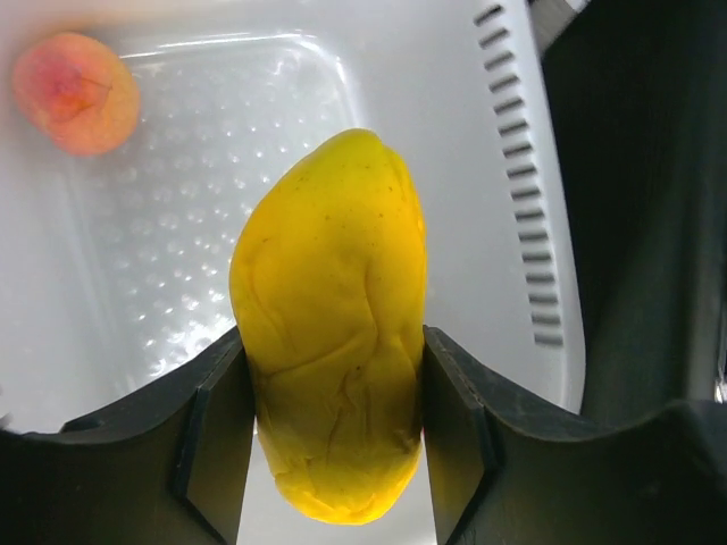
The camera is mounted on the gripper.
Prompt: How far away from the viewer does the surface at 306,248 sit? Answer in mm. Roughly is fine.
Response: Approx. 109 mm

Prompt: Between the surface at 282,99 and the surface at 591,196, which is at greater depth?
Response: The surface at 282,99

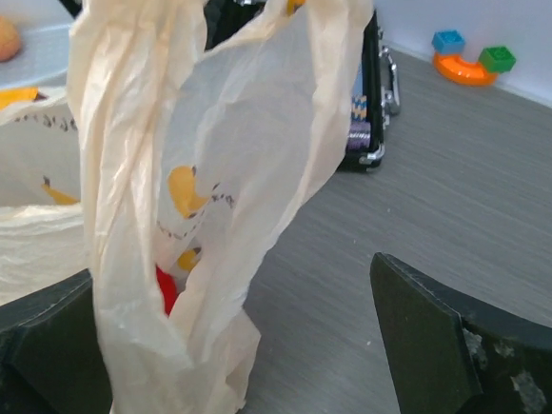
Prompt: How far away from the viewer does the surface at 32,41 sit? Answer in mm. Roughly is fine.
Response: Approx. 633 mm

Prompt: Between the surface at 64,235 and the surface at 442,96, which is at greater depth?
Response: The surface at 442,96

